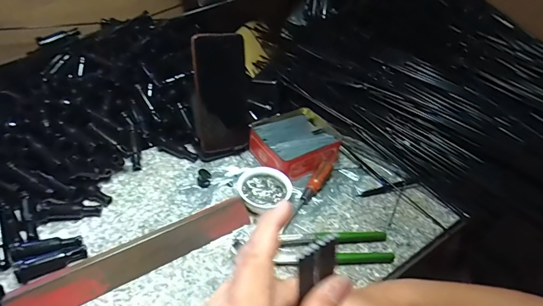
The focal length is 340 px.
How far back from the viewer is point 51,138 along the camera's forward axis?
1.449ft

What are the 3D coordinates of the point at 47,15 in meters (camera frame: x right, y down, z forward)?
(-0.375, -0.229, 0.567)

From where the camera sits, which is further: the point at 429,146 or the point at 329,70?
the point at 329,70

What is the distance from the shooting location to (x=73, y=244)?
0.388 meters

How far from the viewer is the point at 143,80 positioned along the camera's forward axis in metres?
0.548

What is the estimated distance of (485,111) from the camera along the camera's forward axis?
53.1 cm

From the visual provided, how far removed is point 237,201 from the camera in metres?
0.444

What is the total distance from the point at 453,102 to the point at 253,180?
0.346 metres

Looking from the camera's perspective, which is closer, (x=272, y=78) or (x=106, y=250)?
(x=106, y=250)

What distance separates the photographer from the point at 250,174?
1.622ft

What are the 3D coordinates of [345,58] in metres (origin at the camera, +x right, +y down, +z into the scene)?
(0.140, -0.179, 0.642)

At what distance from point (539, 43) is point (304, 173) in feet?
1.530

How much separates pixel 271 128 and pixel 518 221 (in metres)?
0.375

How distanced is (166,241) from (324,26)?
553 mm

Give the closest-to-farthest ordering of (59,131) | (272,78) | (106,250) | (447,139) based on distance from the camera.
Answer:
(106,250)
(59,131)
(447,139)
(272,78)

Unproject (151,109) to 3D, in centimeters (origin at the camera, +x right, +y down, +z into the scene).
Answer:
(-18.6, -6.7, 52.6)

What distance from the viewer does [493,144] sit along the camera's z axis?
1.608ft

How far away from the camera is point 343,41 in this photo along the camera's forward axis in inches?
26.55

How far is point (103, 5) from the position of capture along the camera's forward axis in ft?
1.955

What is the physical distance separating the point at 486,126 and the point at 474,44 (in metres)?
0.194

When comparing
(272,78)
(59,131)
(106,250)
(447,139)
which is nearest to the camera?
(106,250)

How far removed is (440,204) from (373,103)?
191 mm
